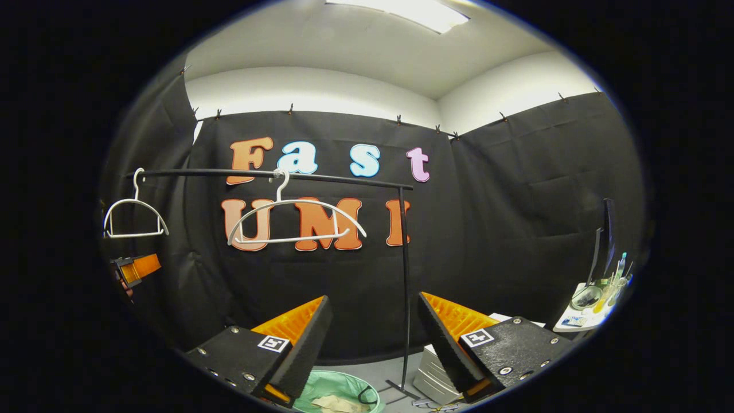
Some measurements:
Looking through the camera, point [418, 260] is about 118.3 cm away.
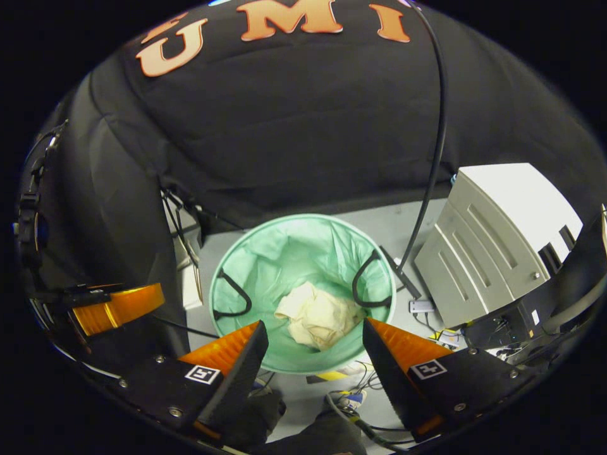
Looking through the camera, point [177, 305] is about 83.5 cm away.
